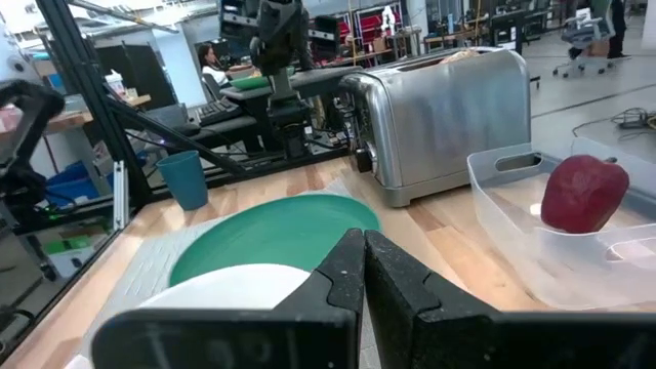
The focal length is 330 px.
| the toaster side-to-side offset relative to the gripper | right by 0.133 metres |
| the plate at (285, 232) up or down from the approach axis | down |
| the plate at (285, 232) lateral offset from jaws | left by 0.081 metres |
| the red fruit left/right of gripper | right |
